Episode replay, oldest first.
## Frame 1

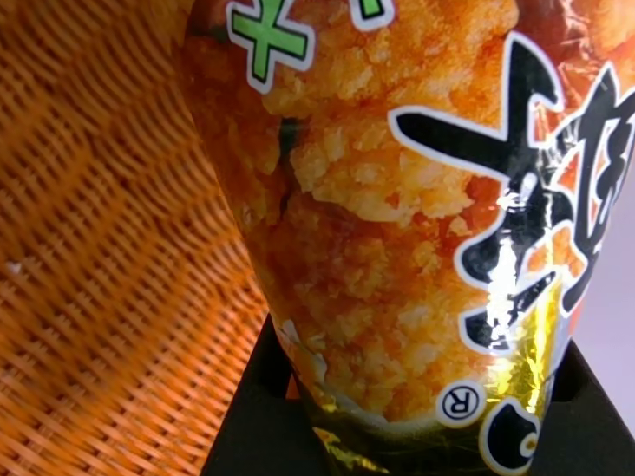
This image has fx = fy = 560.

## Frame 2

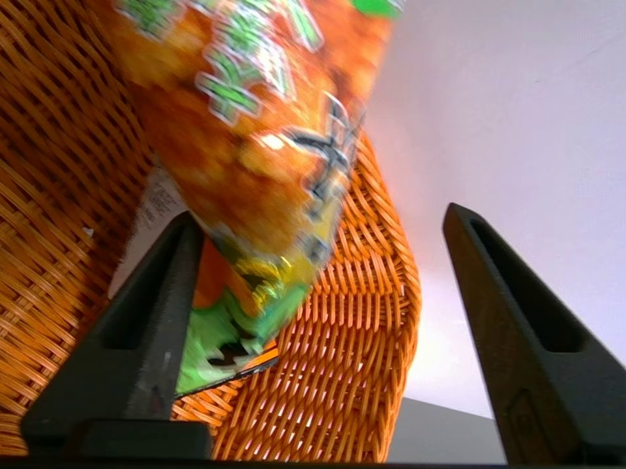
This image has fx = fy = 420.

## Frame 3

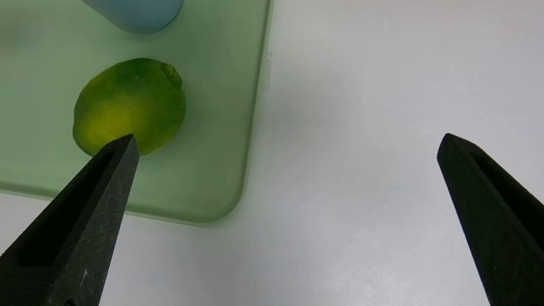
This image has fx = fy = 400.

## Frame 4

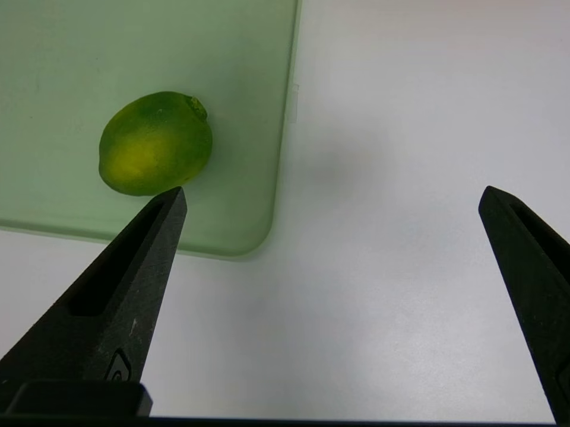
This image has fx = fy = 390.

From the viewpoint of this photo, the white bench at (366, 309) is 29 centimeters away.
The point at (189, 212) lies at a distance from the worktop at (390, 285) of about 17 centimeters.
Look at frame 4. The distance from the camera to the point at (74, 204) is 33 centimeters.
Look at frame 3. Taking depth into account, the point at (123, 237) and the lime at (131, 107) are 12 centimeters apart.
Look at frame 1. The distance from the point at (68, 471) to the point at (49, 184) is 10 centimeters.
